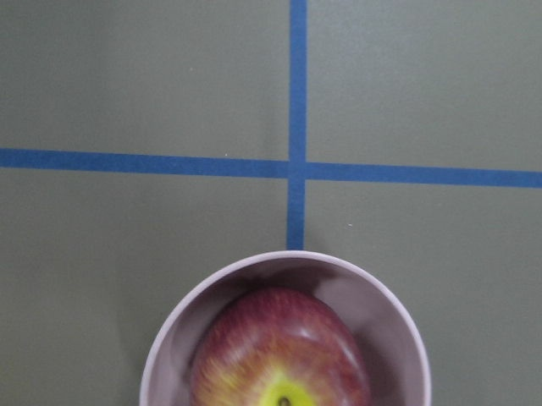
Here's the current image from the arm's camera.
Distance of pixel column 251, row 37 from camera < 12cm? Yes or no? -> No
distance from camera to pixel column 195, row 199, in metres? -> 0.228m from the camera.
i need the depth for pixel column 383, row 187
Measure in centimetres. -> The depth is 24.2cm.
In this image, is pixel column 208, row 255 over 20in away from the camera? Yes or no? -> No
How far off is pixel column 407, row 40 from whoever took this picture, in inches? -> I'd say 9.8in.
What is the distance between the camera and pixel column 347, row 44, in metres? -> Close to 0.245m.
